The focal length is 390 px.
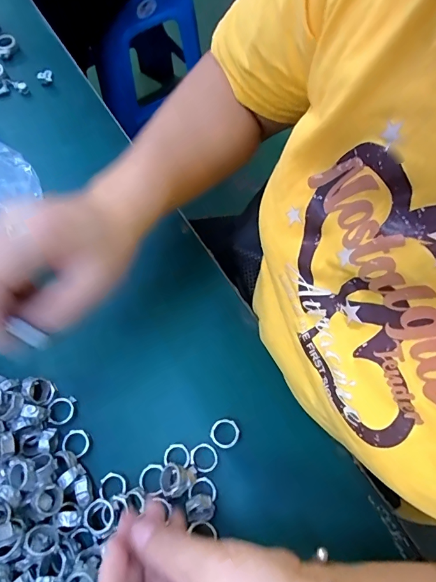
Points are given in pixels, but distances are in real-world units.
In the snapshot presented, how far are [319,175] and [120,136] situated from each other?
34.8cm

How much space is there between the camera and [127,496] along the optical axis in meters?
0.291

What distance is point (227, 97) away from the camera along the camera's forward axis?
318 mm

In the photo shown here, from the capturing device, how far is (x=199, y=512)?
29.1cm

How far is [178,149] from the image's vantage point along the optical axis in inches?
12.02

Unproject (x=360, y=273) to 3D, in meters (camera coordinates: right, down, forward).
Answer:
(0.074, -0.009, 0.202)

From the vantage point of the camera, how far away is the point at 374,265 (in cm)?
19.4

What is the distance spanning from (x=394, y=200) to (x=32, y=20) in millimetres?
545

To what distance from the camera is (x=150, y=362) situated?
0.351m

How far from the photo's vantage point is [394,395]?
19.2cm

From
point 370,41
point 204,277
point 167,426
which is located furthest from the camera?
point 204,277

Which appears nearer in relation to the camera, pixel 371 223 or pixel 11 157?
pixel 371 223

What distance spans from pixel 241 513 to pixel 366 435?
0.463ft

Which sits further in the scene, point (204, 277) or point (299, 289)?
point (204, 277)

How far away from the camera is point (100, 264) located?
0.236 meters

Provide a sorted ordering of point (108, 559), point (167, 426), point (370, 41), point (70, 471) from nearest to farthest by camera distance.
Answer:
point (370, 41)
point (108, 559)
point (70, 471)
point (167, 426)

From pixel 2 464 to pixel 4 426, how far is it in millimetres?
27

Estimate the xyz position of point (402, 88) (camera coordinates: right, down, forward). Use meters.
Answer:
(0.080, -0.088, 0.169)

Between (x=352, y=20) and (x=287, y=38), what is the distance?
6.6 centimetres

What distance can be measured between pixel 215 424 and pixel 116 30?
0.987m

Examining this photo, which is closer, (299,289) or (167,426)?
(299,289)

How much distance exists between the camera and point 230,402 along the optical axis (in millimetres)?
330

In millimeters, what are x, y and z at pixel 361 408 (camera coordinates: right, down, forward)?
(77, 64, 210)
